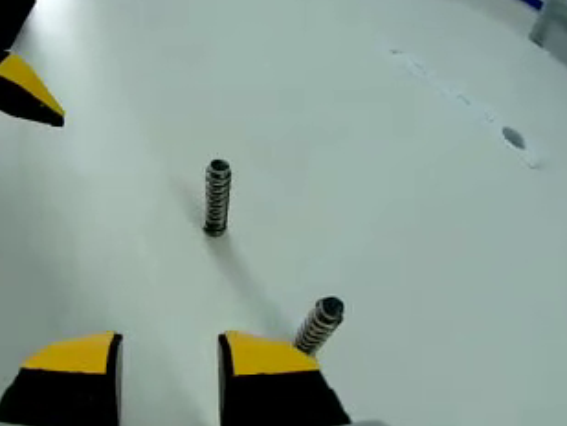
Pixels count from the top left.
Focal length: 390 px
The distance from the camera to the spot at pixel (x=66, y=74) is 0.358 m.
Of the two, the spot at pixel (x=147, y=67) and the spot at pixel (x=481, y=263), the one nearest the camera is the spot at pixel (x=481, y=263).
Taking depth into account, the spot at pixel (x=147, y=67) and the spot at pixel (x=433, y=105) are 0.337 m apart.
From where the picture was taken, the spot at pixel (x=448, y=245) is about 0.289 m away.
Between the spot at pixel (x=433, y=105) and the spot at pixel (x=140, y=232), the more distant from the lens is the spot at pixel (x=433, y=105).
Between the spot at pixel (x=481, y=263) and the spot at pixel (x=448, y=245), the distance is 0.034 m.
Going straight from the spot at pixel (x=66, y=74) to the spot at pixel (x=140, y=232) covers 0.244 m.
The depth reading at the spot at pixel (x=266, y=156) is 0.319 m.
